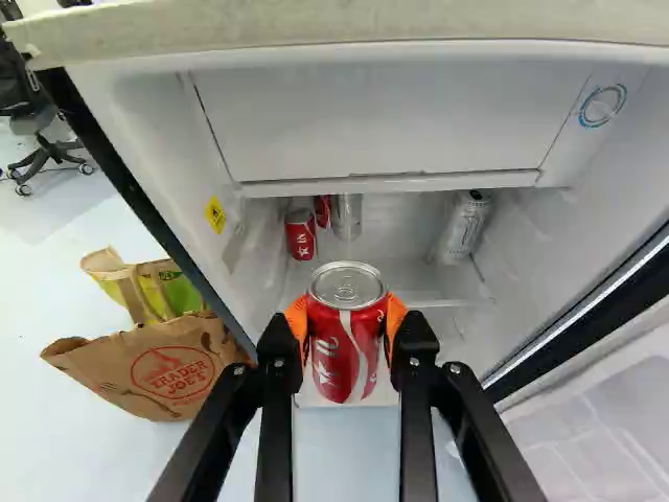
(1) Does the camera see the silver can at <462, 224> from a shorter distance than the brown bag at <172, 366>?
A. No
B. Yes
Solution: B
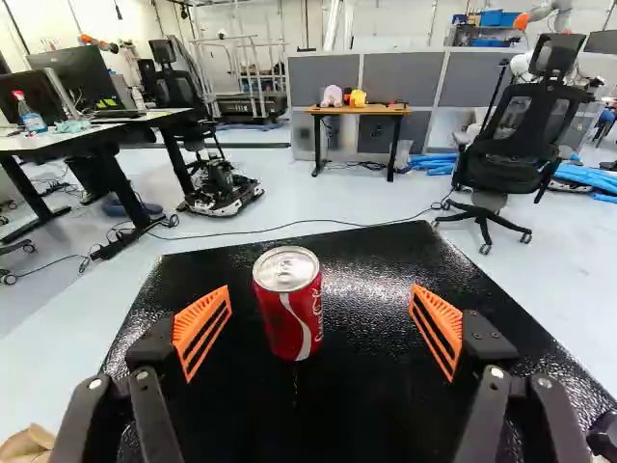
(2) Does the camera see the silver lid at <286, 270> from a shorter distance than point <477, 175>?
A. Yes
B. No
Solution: A
